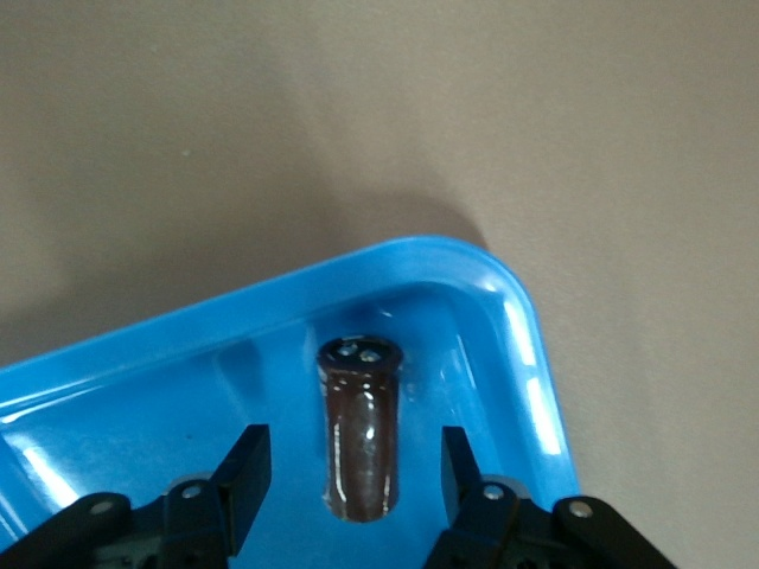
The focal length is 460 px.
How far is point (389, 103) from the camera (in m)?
0.149
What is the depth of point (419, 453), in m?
0.188
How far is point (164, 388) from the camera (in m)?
0.179
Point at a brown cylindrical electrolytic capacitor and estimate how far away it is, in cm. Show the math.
Pixel: (358, 433)
Edges: (359, 336), (359, 522)
Span in the image = 522 − 336 = 186 px
True span ≈ 6.6 cm
Distance from the camera = focal length × true span ÷ span in the image = 460 × 6.6 ÷ 186 = 16.3 cm
